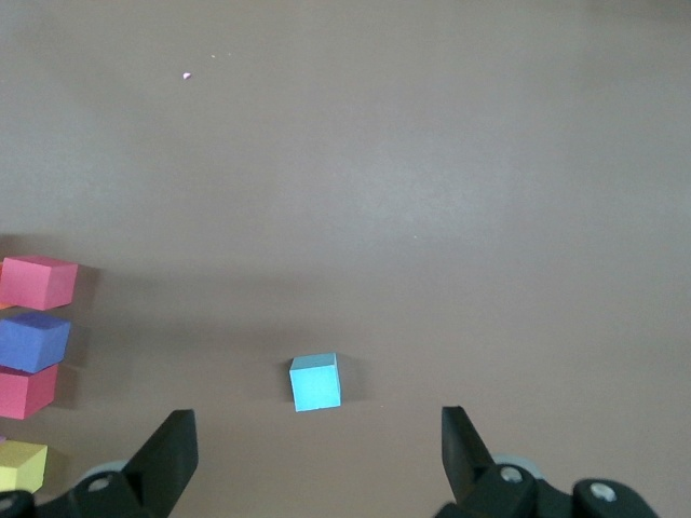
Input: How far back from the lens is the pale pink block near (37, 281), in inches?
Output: The pale pink block near (37, 281) is at a depth of 21.1 in.
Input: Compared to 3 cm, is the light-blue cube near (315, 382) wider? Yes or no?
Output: Yes.
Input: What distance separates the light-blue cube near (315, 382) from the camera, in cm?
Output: Measured from the camera, the light-blue cube near (315, 382) is 55.9 cm away.
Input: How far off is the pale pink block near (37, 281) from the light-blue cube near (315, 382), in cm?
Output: In the real scene, the light-blue cube near (315, 382) and the pale pink block near (37, 281) are separated by 38.6 cm, point to point.
